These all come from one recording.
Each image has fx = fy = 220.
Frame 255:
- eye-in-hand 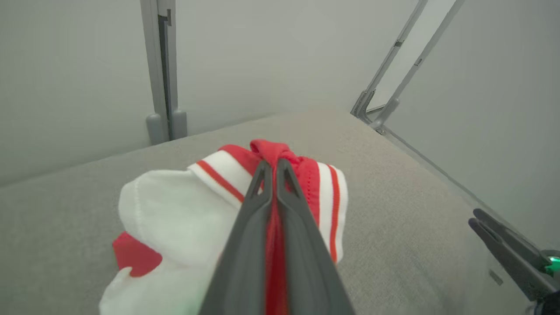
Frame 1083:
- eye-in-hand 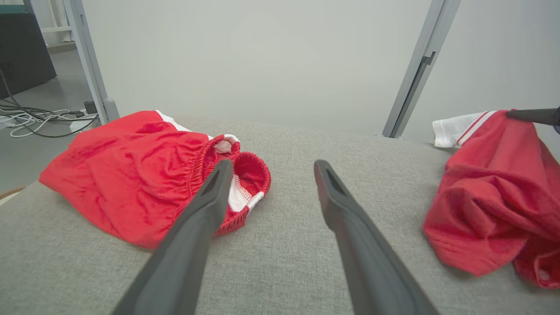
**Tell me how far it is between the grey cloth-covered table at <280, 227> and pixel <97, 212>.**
6.6 inches.

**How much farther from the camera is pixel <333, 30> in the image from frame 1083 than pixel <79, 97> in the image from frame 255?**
4.6 inches.

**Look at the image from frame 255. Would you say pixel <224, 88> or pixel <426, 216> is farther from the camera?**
Pixel <224, 88>.

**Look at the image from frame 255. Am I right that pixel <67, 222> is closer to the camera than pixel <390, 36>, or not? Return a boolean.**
True

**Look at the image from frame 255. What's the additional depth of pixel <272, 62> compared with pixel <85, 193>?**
16.1 inches.

